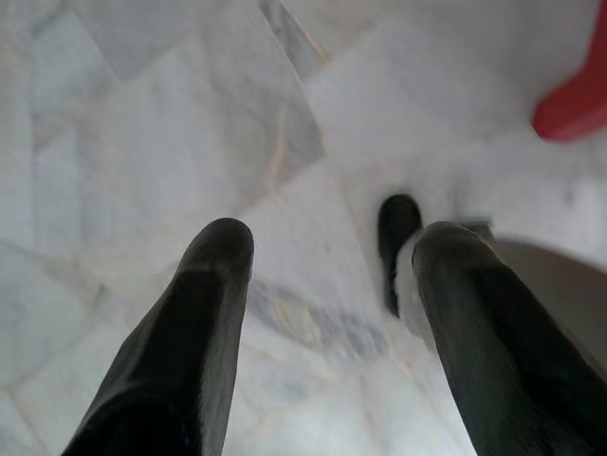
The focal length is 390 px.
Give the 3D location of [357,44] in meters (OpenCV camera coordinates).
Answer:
(0.088, -0.297, 0.640)

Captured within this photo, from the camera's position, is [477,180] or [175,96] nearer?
[477,180]

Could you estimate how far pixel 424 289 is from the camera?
98 millimetres

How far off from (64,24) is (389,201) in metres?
0.73

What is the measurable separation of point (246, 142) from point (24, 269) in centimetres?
52.5

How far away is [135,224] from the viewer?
2.270 ft

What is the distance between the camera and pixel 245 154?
66.0 centimetres

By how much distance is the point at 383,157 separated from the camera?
631mm

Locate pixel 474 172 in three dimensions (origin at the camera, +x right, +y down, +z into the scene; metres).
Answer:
(0.274, -0.081, 0.616)

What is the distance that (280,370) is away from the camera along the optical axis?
25.53 inches

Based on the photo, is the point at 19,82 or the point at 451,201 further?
the point at 19,82

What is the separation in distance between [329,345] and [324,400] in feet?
0.31

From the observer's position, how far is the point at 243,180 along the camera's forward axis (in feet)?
2.16

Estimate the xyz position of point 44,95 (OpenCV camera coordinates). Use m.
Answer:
(-0.523, -0.255, 0.770)

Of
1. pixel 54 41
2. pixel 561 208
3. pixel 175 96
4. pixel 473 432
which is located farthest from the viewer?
pixel 54 41

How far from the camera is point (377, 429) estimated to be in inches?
24.81

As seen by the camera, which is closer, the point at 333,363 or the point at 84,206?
the point at 333,363

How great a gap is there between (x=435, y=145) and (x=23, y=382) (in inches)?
36.39

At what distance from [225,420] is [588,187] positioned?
707 millimetres

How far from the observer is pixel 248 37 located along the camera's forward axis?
0.66 metres

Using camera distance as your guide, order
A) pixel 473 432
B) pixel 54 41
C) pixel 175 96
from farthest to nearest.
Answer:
1. pixel 54 41
2. pixel 175 96
3. pixel 473 432

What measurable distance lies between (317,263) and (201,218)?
0.22m

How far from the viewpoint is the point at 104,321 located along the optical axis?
0.72m
